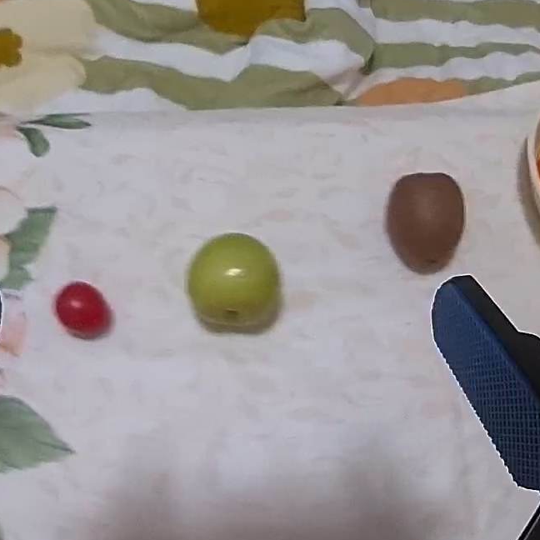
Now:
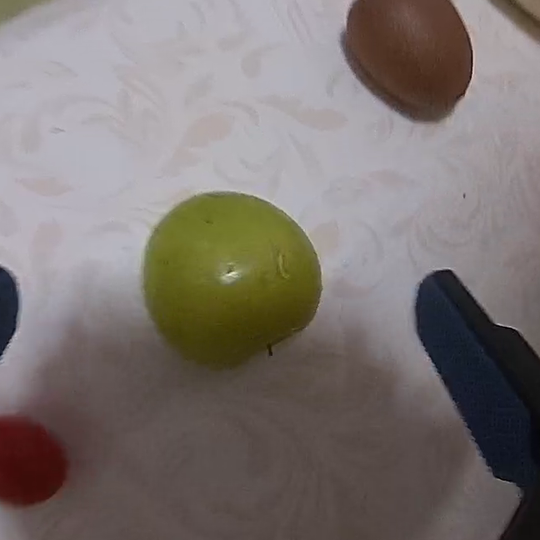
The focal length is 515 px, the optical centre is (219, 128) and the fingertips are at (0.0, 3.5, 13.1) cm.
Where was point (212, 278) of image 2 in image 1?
[219, 270]
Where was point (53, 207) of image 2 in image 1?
[177, 215]
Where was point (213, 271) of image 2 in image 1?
[222, 266]
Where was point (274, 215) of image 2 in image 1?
[268, 258]
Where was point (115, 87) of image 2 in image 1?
[242, 171]
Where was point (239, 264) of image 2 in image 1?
[236, 269]
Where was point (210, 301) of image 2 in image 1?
[213, 275]
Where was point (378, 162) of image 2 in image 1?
[364, 278]
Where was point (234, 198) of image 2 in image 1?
[254, 242]
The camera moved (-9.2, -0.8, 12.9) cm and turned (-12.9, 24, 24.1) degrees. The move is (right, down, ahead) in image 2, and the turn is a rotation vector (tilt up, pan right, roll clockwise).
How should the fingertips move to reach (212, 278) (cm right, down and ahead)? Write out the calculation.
Same point in image 1: (219, 270)
Lens distortion: small
With the camera's turn undone = (219, 270) rotated by (12.9, -24, -24.1) degrees = (38, 192)
Parallax in x = 38 - 212 = -174 px
Pixels from centre = 38 - 219 = -181 px
Depth = (focal length * move right - pixels from centre * move ahead) / parallax = (515 * (-9.2) - (-181) * 12.9) / (-174) = (-4738 - (-2334.9)) / (-174) = -2403.1 / (-174) = 13.8 cm
Right of the camera ~ -0.2 cm
Down from the camera ~ 4.2 cm
From the fingertips = (right, down, depth) - fingertips = (-0.2, 4.2, 13.8) - (0.0, 3.5, 13.1) = (-0.2, 0.7, 0.7) cm
Would closing now pinch that exact spot? maybe
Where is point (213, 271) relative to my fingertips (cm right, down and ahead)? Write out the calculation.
Same point in image 1: (222, 266)
Lens distortion: small
With the camera's turn undone = (222, 266) rotated by (12.9, -24, -24.1) degrees = (39, 187)
Parallax in x = 39 - 213 = -174 px
Pixels from centre = 39 - 219 = -180 px
Depth = (focal length * move right - pixels from centre * move ahead) / parallax = (515 * (-9.2) - (-180) * 12.9) / (-174) = (-4738 - (-2322)) / (-174) = -2416 / (-174) = 13.9 cm
Right of the camera = (x - centre x) * depth / focal length = (213 - 219) * 13.9 / 515 = -0.2 cm
Down from the camera = (y - centre y) * depth / focal length = (271 - 128) * 13.9 / 515 = 3.9 cm
From the fingertips = (right, down, depth) - fingertips = (-0.2, 3.9, 13.9) - (0.0, 3.5, 13.1) = (-0.2, 0.4, 0.8) cm
Would closing now pinch that exact spot? maybe
